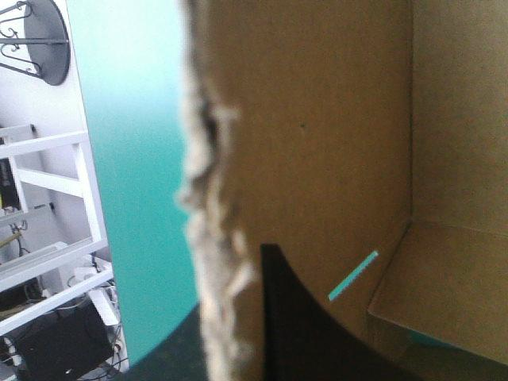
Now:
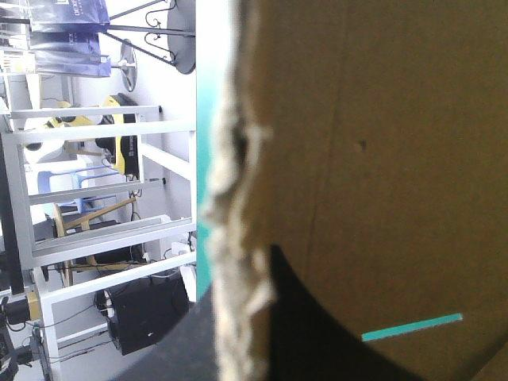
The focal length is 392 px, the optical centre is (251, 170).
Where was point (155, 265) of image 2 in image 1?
[59, 296]
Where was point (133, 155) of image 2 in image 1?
[9, 185]
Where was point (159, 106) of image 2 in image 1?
[31, 125]
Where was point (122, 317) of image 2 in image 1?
[32, 362]
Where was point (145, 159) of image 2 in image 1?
[25, 185]
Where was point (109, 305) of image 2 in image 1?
[13, 353]
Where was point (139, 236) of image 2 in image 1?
[33, 268]
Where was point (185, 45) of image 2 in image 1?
[50, 54]
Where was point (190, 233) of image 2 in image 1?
[94, 254]
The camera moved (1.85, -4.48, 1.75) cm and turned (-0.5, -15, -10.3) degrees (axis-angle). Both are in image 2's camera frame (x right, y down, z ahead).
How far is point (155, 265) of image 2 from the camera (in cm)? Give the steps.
In image 1: (59, 296)
Lens distortion: small
With the camera's turn undone = (59, 296) rotated by (0.5, 15, 10.3) degrees = (157, 257)
Shift in y = 257 − 265 = -8 px, too small to triangulate
Estimated depth ≈ 213.6 cm
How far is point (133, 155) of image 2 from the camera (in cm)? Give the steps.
In image 1: (9, 185)
Lens distortion: small
With the camera's turn undone = (9, 185) rotated by (0.5, 15, 10.3) degrees = (134, 150)
Shift in y = 150 − 155 = -5 px, too small to triangulate
Estimated depth ≈ 309.8 cm
